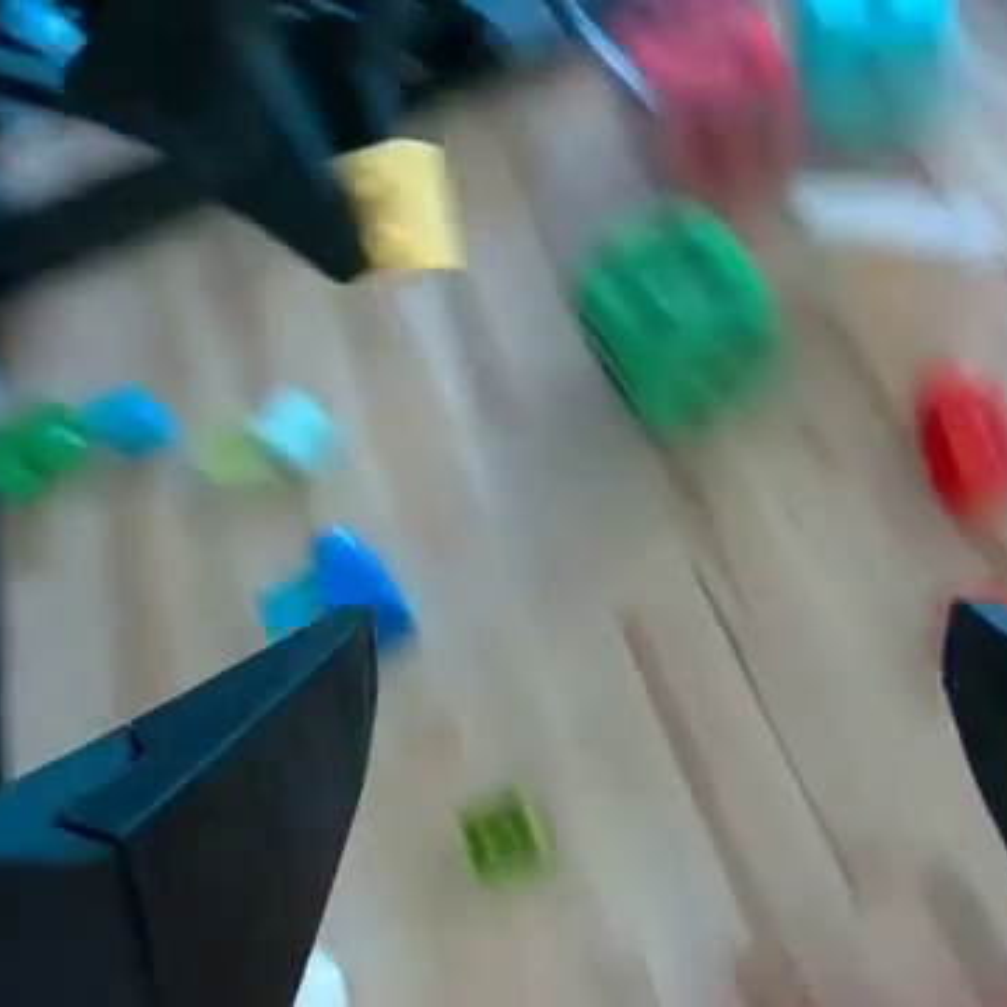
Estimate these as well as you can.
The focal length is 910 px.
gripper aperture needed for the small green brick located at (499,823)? 3.3 centimetres
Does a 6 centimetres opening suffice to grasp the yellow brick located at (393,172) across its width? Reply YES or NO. YES
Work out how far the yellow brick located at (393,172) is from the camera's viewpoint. 22.6 centimetres
